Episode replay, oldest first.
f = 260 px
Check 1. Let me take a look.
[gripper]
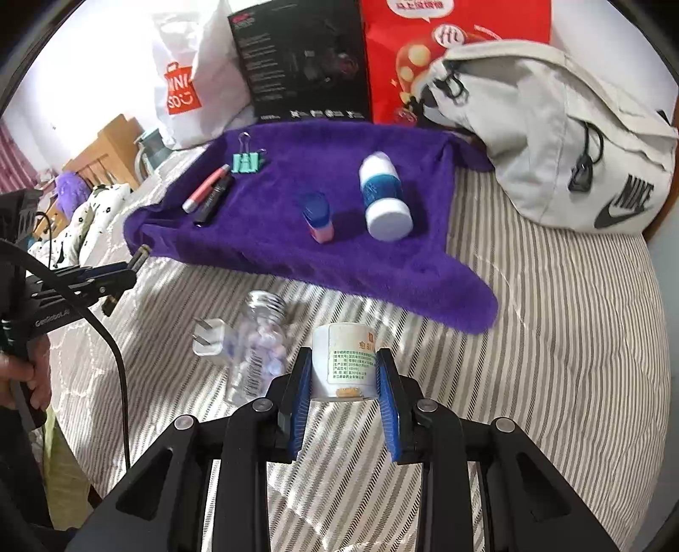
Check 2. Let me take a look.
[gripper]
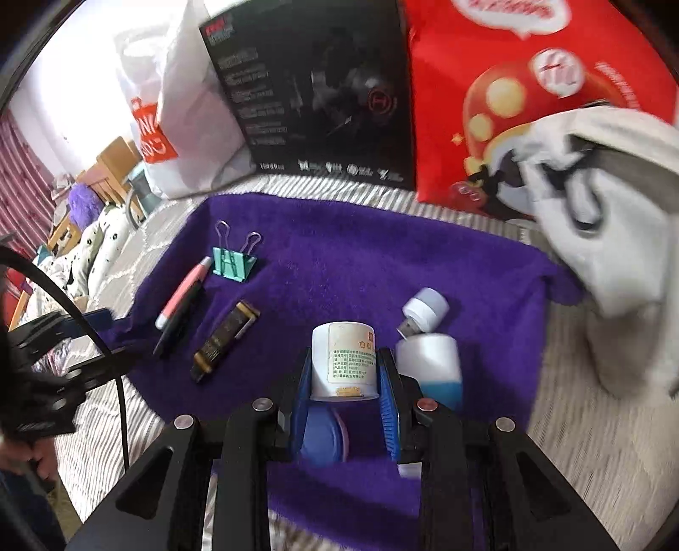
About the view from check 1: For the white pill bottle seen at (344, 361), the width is 2.6 cm.
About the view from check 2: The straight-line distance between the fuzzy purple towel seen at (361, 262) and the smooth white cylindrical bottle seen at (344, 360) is 11.8 cm.
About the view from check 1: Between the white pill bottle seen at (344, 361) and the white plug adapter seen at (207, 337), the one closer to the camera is the white pill bottle.
